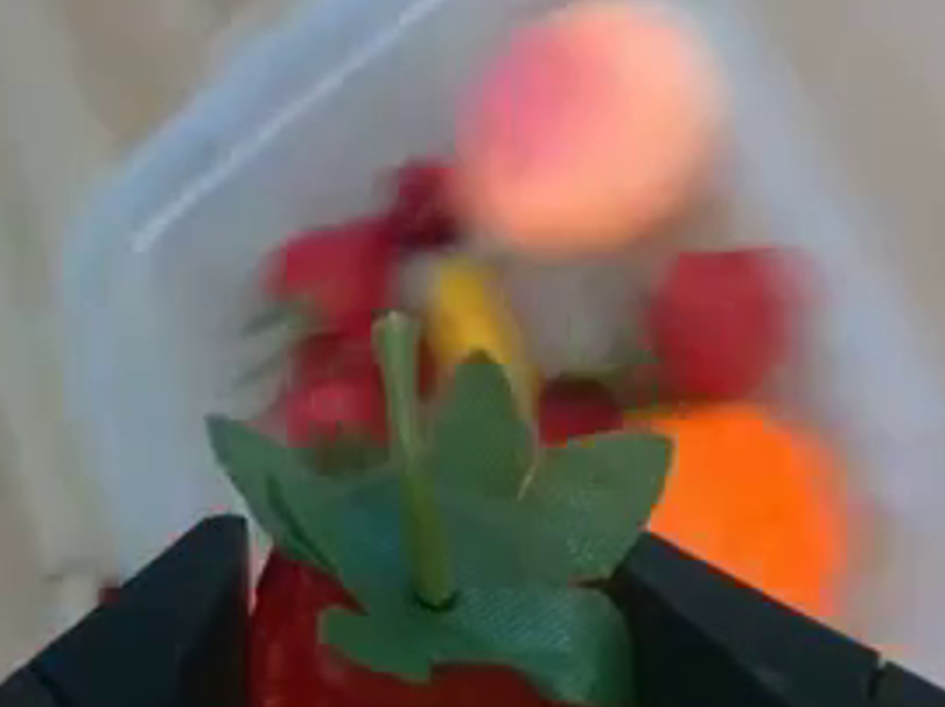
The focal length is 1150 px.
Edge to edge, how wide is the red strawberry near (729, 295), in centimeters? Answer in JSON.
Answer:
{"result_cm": 2.8}
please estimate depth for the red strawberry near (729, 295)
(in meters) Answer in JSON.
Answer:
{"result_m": 0.222}
